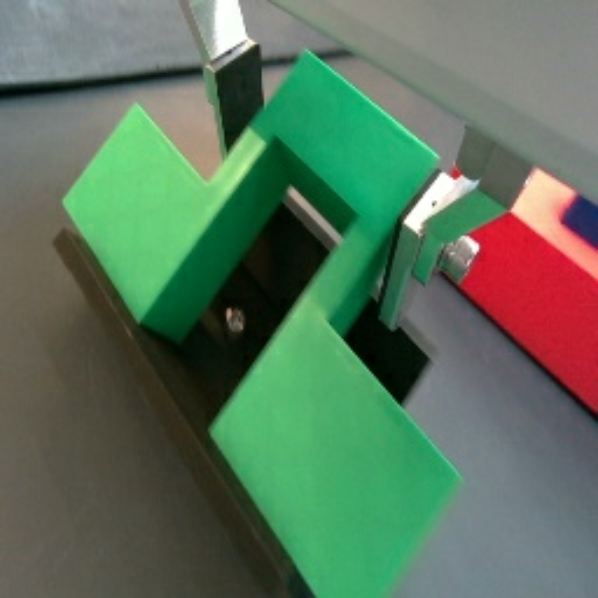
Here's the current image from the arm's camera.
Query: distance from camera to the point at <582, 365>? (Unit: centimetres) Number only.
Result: 21.2
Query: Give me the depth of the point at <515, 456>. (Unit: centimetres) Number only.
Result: 18.4
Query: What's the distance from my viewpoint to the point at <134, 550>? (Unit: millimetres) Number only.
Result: 119
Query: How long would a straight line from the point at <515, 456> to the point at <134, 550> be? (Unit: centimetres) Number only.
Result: 17.8
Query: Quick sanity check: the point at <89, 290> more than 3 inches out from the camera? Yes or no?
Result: yes
